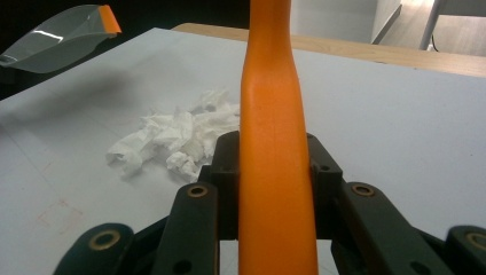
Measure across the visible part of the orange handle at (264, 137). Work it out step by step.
Real size ≈ 2.2 cm
Opposite edges: (241, 138), (305, 136)
Size in the image = √((305 - 241)² + (138 - 136)²) = 64 px
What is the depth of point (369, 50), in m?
0.42
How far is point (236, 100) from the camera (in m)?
0.35
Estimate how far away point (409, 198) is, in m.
0.20
